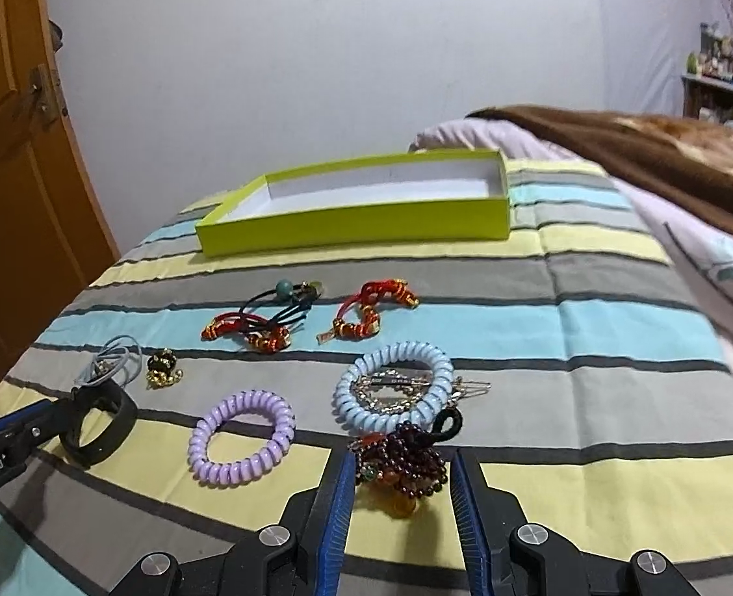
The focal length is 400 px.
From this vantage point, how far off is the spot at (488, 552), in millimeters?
67
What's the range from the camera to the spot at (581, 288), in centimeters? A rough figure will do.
21
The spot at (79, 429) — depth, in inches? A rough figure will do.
8
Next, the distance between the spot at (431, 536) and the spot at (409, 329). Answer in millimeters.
117
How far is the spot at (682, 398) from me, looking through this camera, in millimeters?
135
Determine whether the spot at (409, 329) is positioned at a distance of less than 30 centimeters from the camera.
Yes.
